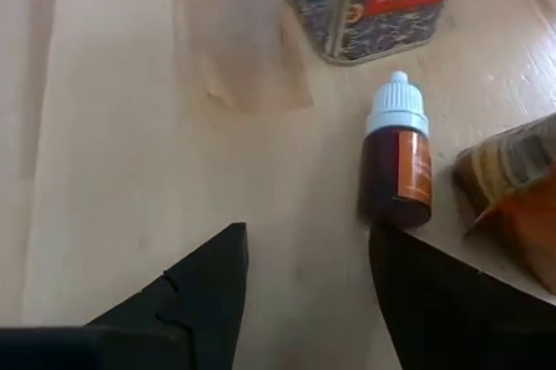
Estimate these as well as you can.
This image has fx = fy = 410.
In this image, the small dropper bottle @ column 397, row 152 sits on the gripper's right.
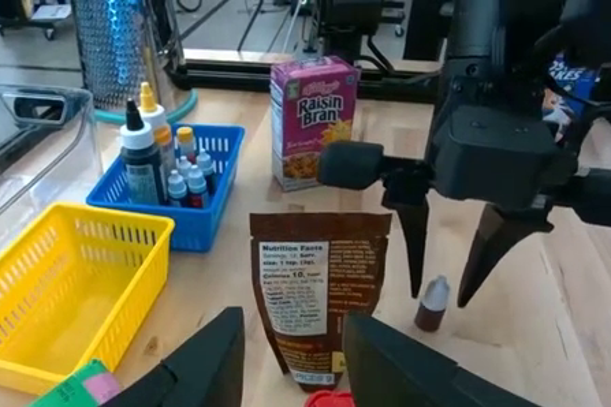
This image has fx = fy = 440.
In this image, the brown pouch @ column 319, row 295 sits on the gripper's right.
